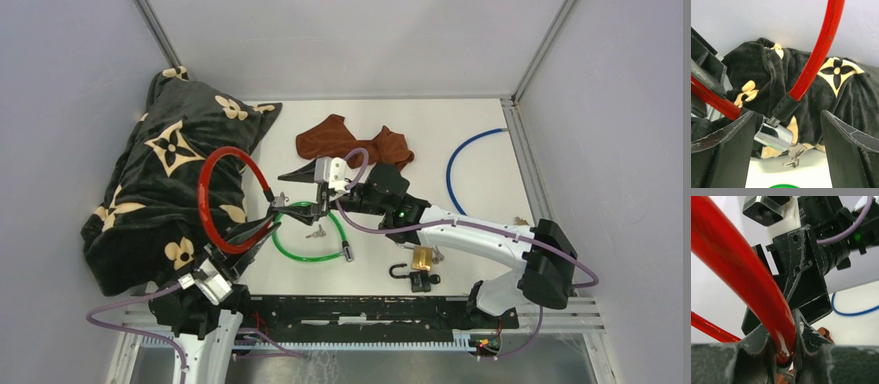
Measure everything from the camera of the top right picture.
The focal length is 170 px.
> tool tip to the key seen at (796, 151), distance please
Give it in m. Roughly is fine.
0.34 metres
